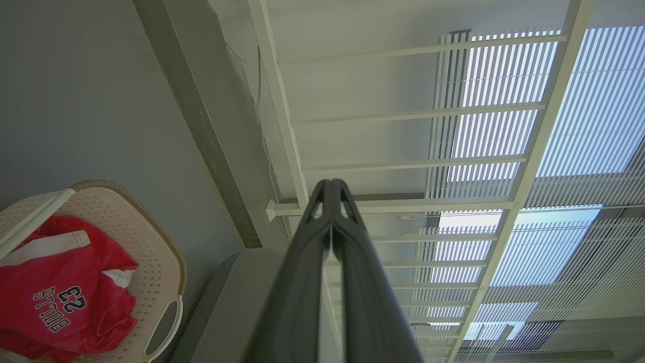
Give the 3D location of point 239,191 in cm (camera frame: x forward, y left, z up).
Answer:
(81.9, 27.1, -5.9)

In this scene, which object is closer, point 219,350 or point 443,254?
point 219,350

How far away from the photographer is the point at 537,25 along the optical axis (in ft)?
2.246

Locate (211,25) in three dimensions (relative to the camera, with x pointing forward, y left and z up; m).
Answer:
(0.710, 0.320, 0.433)

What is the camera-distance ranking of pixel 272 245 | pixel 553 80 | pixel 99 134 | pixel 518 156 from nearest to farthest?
pixel 99 134
pixel 553 80
pixel 518 156
pixel 272 245

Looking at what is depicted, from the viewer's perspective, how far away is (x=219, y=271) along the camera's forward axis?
0.705m

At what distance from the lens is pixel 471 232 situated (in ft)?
3.489

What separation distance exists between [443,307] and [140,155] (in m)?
1.511

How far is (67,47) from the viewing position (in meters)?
0.393

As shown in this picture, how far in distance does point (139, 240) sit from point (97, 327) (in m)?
0.136

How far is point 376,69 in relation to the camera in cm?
83.4

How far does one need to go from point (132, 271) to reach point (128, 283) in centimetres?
2.8

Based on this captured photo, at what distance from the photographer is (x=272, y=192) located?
109.7 centimetres

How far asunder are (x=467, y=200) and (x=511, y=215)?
0.164m

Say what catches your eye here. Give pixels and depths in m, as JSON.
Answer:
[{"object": "basket", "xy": [150, 262], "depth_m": 0.456}]

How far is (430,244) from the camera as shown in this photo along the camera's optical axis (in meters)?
1.112

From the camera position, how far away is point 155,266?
460 mm

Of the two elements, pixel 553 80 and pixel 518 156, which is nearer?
pixel 553 80
